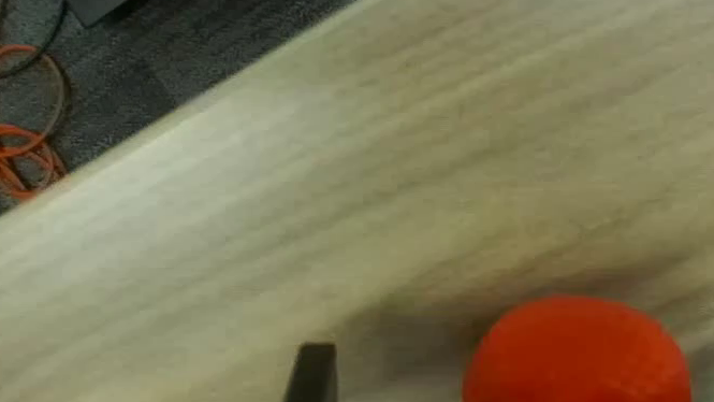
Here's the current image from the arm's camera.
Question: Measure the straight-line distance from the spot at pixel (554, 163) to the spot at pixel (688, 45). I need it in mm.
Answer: about 36 mm

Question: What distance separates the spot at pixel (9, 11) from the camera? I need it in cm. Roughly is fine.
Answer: about 127 cm

